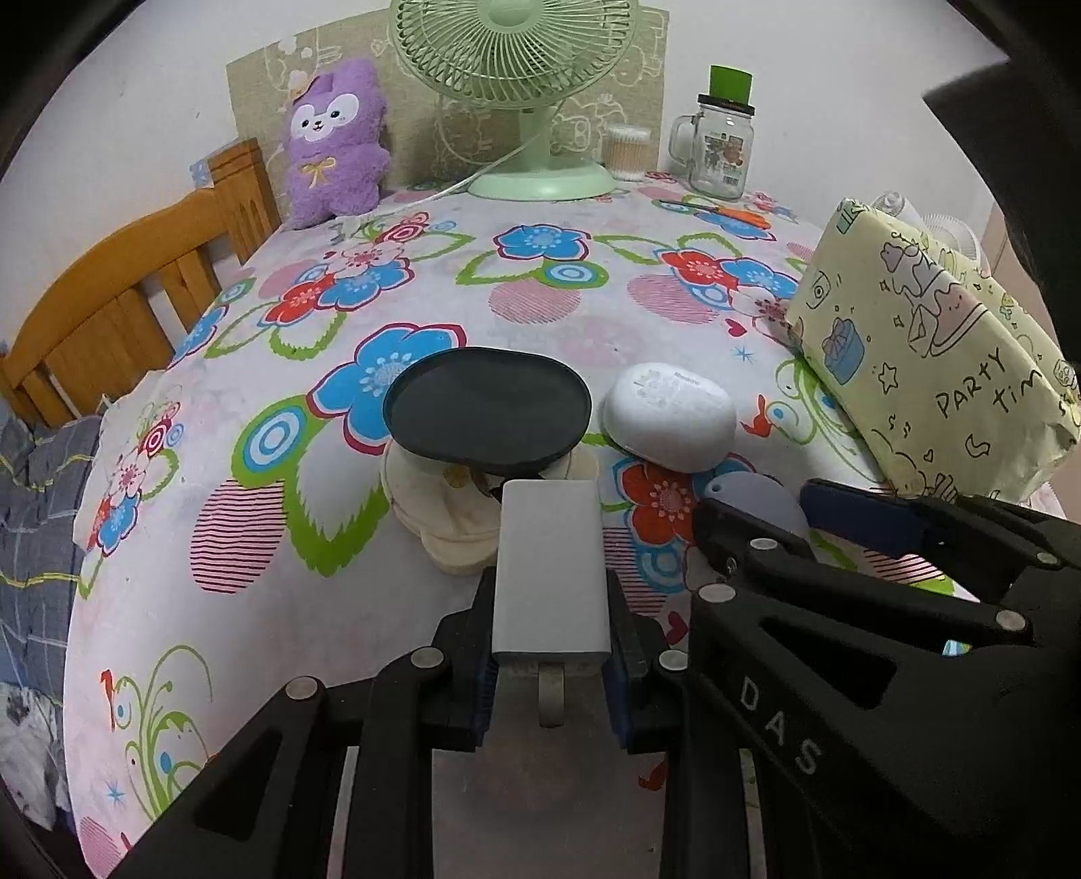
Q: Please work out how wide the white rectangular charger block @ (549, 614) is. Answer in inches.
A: roughly 1.0 inches
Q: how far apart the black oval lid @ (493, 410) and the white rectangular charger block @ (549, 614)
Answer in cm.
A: roughly 7.7 centimetres
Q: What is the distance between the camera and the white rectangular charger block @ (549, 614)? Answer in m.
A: roughly 0.086 metres
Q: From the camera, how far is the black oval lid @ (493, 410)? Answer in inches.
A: roughly 5.5 inches
